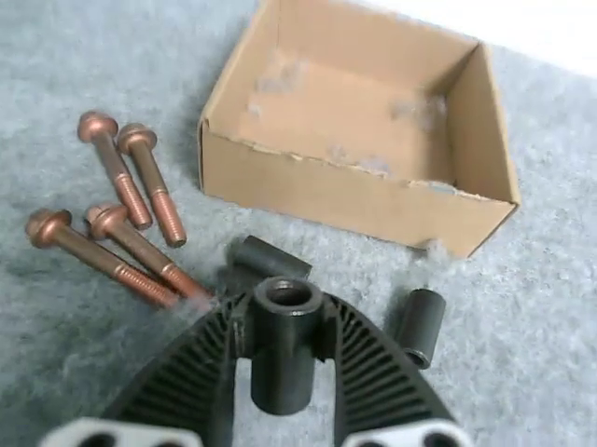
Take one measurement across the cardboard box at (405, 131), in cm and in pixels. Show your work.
True size ≈ 14.9 cm
Edge pixels: (217, 85), (508, 156)
Size in the image = sqrt((508 - 217)^2 + (156 - 85)^2) = 300 px
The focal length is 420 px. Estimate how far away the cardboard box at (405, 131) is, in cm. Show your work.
Distance = focal length * true size / size in the image = 420 * 14.9 / 300 = 20.9 cm
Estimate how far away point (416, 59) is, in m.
0.306
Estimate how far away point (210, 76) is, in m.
0.287
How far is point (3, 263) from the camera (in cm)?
17.9
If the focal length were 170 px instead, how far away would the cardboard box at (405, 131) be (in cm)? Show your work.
Distance = focal length * true size / size in the image = 170 * 14.9 / 300 = 8.4 cm
